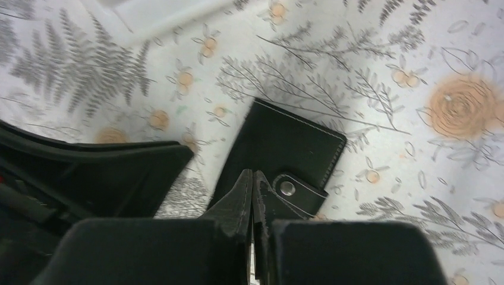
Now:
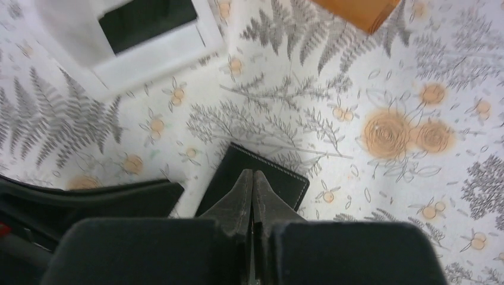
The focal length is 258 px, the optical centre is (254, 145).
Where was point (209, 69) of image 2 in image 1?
[246, 14]
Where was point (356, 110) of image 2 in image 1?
[425, 74]
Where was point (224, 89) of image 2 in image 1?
[262, 40]
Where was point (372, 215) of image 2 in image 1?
[424, 204]
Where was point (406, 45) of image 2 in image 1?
out of view
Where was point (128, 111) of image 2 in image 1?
[156, 61]
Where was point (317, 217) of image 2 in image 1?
[356, 198]
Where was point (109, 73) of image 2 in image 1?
[132, 14]
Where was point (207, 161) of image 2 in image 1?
[236, 123]
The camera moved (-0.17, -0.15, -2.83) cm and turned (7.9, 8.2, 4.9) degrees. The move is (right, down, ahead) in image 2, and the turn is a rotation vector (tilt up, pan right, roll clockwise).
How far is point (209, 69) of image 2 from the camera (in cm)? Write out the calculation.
Match in image 1: (246, 14)
Lens distortion: small
Without the rotation = (246, 14) rotated by (-7.9, -8.2, -4.9) degrees = (201, 57)
Parallax in y = 57 - 69 = -12 px
Pixels from centre = 57 - 145 = -88 px
Depth = (focal length * move down - pixels from centre * move ahead) / parallax = (258 * (-0.15) - (-88) * (-2.83)) / (-12) = (-38.7 - 249.04) / (-12) = -287.74 / (-12) = 24.0 cm
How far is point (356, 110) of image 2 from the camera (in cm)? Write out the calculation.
Match in image 1: (425, 74)
Lens distortion: small
Without the rotation = (425, 74) rotated by (-7.9, -8.2, -4.9) degrees = (368, 104)
Parallax in x = 368 - 356 = 12 px
Pixels from centre = 368 - 254 = 114 px
Depth = (focal length * move right - pixels from centre * move ahead) / parallax = (258 * (-0.17) - 114 * (-2.83)) / 12 = (-43.86 - (-322.62)) / 12 = 278.76 / 12 = 23.2 cm
